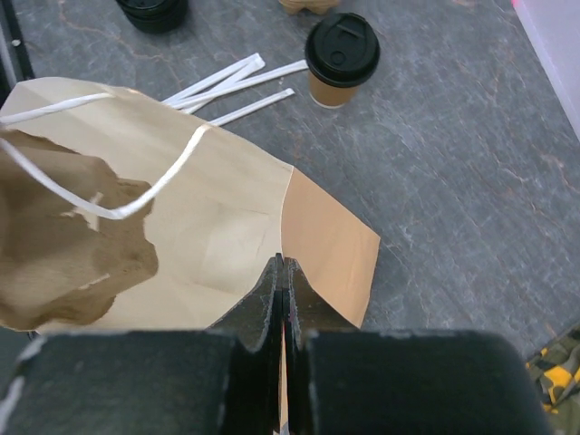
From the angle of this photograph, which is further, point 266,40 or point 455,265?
point 266,40

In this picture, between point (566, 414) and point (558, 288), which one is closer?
point (566, 414)

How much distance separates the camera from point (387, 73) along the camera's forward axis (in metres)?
0.513

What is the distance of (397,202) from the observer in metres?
0.486

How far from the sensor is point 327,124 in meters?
0.496

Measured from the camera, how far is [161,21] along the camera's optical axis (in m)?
0.464

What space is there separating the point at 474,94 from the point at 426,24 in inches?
5.05

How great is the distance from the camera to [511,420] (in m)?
0.029

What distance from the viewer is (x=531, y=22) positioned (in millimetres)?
538

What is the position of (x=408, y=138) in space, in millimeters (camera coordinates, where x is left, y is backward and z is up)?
(-170, -500, 113)

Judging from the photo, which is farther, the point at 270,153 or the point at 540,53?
the point at 540,53

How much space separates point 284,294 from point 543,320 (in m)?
0.519

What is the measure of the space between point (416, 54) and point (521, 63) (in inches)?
6.42

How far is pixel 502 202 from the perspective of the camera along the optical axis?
1.624ft

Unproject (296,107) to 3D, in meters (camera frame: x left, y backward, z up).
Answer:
(-0.012, -0.497, 0.156)

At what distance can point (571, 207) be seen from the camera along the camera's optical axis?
500 millimetres

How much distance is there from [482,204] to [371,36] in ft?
0.899
